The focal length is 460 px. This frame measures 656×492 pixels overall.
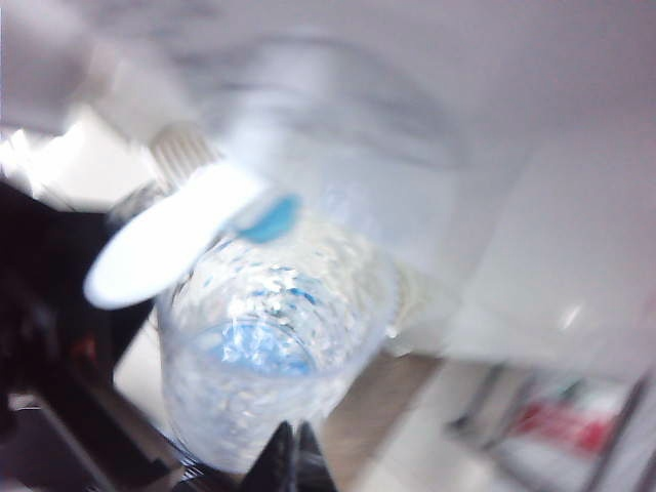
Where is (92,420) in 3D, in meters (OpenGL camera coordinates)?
(-0.069, -0.050, -0.134)

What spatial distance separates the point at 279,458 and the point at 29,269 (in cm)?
10.7

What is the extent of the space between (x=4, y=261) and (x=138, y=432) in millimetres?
68

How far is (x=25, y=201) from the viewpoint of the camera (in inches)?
6.12

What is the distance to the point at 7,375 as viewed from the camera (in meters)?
0.135

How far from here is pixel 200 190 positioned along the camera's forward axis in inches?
4.78

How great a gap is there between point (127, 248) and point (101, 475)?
61 mm

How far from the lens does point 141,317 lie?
0.185 meters

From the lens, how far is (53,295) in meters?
0.137

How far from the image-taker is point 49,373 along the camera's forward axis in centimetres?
14.1

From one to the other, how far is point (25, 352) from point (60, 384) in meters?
0.014

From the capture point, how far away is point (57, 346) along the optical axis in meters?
0.133

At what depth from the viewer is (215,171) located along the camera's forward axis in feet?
0.405

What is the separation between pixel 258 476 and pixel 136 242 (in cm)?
6.6

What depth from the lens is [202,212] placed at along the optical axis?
0.120 meters

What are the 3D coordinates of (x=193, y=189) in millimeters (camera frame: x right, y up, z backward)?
(-37, 14, -121)

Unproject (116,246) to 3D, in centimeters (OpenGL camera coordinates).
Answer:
(-5.4, 0.0, -11.6)
